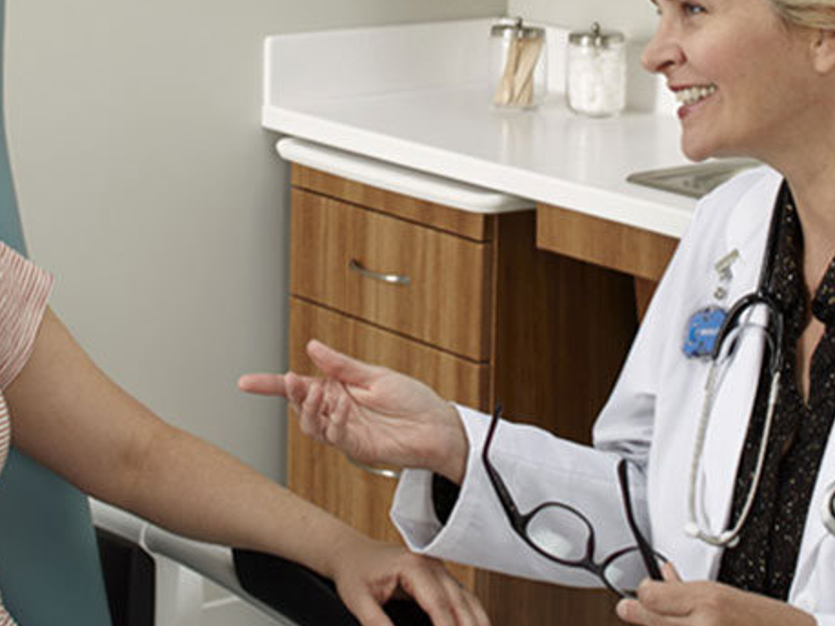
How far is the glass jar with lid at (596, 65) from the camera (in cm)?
285.9
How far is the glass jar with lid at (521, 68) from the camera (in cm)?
291.6
